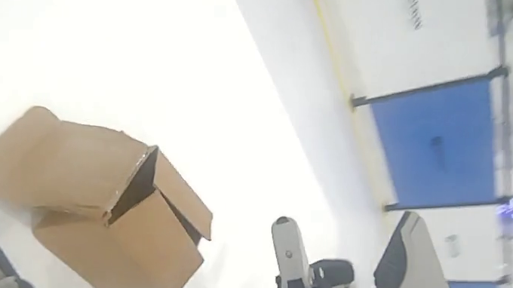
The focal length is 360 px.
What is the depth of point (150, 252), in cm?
23.6
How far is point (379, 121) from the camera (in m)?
3.473
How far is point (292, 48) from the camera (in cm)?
240.9
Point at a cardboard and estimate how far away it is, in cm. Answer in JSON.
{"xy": [121, 219], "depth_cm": 21.7}
